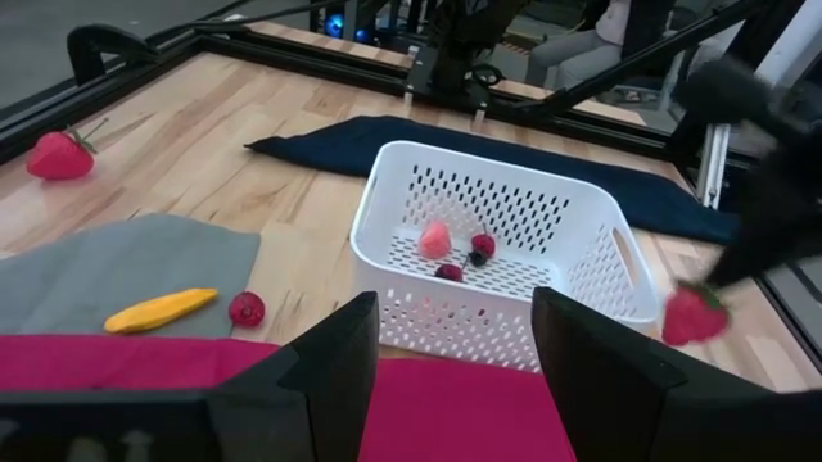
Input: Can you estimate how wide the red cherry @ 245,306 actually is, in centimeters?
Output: 2.3
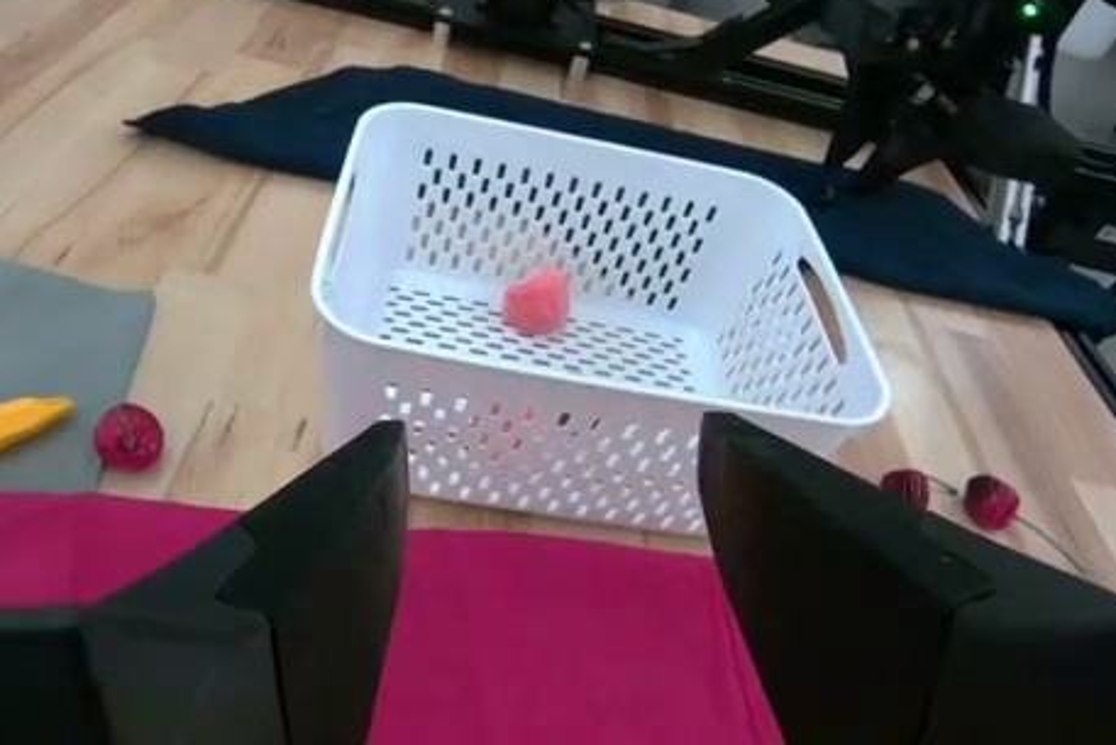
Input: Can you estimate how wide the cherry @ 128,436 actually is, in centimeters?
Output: 2.6
